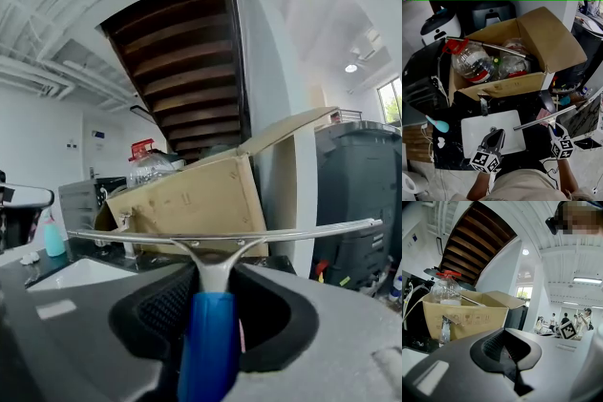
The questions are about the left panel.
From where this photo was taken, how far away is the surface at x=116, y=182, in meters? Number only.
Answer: 0.815
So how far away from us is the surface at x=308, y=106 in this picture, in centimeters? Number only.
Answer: 42.4
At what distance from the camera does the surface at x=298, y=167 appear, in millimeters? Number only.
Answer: 484
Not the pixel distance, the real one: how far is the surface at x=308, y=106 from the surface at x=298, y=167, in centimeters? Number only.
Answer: 26.7
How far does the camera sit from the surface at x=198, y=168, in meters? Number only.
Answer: 0.349
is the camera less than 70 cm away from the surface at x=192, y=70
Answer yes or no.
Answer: no
